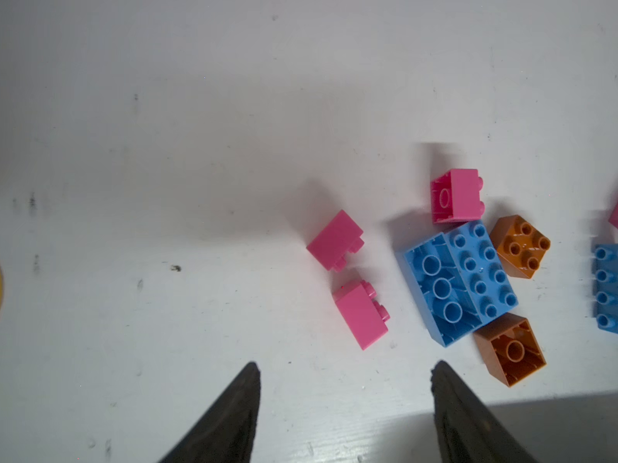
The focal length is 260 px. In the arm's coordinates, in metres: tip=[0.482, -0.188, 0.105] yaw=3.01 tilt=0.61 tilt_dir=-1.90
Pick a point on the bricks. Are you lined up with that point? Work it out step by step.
Bricks: at (457, 281)
Where the gripper would land if it went straight down: (325, 321)
Gap right in the image: about 0.088 m
Gap up in the image: about 0.026 m
Image right, in the arm's axes = (cos(yaw), sin(yaw)) = (cos(3.01), sin(3.01)) = (-0.991, 0.131)
Image up, in the arm's axes = (-sin(yaw), cos(yaw)) = (-0.131, -0.991)
Move = gap right * image right + gap up * image up = 0.088 * (-0.991, 0.131) + 0.026 * (-0.131, -0.991) = (-0.091, -0.014) m
Goal = tip + move = (0.482, -0.188) + (-0.091, -0.014) = (0.391, -0.202) m
Length of the move = sqrt((-0.091)^2 + (-0.014)^2) = 0.092 m
Lined up (within 0.02 m)? 0.092 >= 0.02, so no
